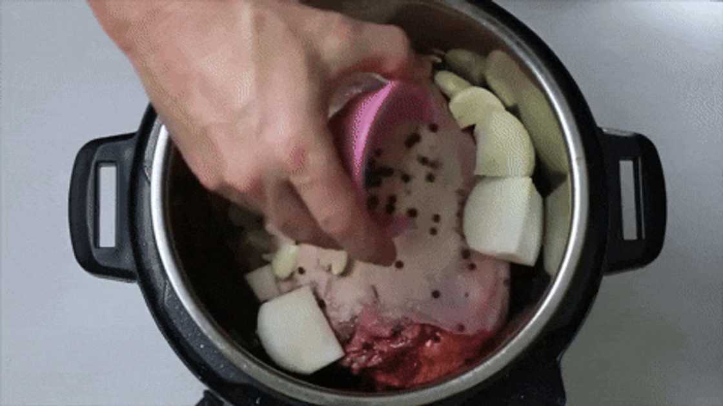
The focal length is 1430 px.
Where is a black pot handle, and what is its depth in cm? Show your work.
Position in the image: (90, 209)
Edge pixels: (101, 138), (102, 276)
Apparent size = sqrt((102 - 101)^2 + (276 - 138)^2) = 138 px
Actual size: about 7.8 cm
Distance from the camera = focal length * actual size / apparent size = 1430 * 7.8 / 138 = 80.8 cm
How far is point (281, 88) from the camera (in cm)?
70.1
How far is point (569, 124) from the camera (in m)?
0.78
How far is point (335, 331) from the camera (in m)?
0.82
